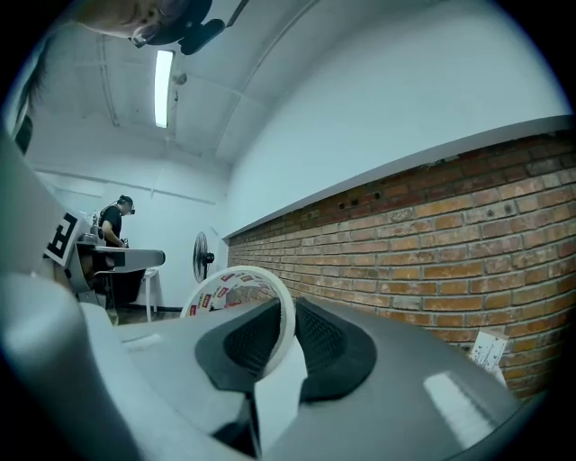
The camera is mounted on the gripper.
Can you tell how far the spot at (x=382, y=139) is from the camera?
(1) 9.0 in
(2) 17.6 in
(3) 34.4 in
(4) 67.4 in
2
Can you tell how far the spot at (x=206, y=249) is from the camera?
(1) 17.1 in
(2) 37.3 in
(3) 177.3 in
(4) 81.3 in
4
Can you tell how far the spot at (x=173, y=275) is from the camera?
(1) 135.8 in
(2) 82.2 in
2
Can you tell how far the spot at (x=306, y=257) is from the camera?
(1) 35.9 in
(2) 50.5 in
1
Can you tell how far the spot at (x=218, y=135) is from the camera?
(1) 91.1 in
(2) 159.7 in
1
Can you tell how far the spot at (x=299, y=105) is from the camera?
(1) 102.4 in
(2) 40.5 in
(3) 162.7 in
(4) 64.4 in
2
